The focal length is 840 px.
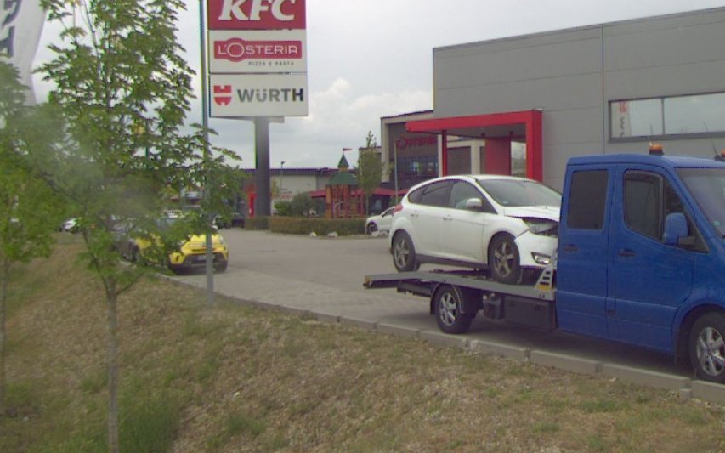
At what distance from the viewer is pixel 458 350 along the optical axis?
33.6 ft

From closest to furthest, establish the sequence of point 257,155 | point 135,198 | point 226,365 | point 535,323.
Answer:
point 135,198 → point 535,323 → point 226,365 → point 257,155

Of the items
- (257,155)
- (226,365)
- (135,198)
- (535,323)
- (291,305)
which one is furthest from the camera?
(257,155)

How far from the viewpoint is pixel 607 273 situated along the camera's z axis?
29.3 ft

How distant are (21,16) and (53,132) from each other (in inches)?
131

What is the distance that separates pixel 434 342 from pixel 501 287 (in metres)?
1.13

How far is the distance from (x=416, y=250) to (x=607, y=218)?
428 cm

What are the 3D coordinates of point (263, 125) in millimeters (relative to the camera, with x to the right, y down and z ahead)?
(-8270, -8233, 71829)

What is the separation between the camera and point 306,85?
231 ft

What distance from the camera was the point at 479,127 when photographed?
2917 centimetres

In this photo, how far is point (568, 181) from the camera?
9567 mm

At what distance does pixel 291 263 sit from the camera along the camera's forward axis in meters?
25.9

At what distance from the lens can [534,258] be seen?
10174mm

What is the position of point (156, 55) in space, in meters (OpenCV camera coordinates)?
(-1.85, -1.49, 7.79)

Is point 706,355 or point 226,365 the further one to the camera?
point 226,365

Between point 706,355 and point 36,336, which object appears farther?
point 36,336

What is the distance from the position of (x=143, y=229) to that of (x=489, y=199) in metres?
5.01

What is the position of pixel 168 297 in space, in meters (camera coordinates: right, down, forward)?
(-4.03, 1.43, 18.04)

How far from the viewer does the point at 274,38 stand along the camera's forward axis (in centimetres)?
7025

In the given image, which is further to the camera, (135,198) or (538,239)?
(538,239)

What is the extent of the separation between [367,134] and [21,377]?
34305 millimetres

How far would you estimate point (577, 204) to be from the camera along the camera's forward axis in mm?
9544

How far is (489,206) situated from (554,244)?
1274mm
